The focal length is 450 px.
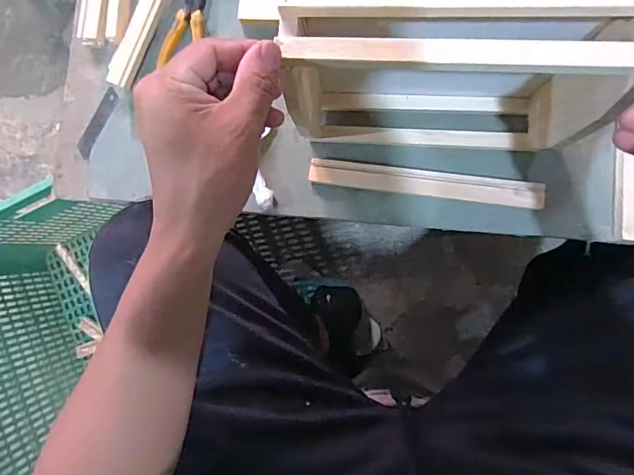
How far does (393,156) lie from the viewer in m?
0.47

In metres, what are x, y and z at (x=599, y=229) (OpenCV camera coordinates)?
(0.274, -0.009, 0.448)

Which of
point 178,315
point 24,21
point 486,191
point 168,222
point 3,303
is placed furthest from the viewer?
point 24,21

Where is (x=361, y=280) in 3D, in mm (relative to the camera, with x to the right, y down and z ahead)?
(90, 85, 938)

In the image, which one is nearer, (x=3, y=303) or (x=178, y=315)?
(x=178, y=315)

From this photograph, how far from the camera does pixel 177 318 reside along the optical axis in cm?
28.6

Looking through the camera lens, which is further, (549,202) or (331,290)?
(331,290)

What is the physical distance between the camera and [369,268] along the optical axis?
0.94m

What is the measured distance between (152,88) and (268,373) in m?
0.30

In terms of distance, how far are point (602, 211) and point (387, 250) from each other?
509mm

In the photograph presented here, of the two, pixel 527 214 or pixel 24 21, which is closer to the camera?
pixel 527 214

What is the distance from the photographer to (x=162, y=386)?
0.30 meters

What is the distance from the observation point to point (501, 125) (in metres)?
0.46

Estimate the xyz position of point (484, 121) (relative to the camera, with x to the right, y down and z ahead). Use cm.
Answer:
(17.1, -11.9, 45.9)

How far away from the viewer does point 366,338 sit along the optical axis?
89.4 cm

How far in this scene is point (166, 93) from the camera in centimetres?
24.1

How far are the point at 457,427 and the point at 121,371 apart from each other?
0.993 ft

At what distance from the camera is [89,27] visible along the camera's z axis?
0.49 meters

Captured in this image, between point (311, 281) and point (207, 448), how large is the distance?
0.54m

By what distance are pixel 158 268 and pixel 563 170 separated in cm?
39.4

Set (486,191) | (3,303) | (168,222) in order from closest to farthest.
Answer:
(168,222) → (486,191) → (3,303)

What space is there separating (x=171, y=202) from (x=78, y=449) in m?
0.17

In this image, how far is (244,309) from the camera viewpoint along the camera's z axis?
45.8 centimetres
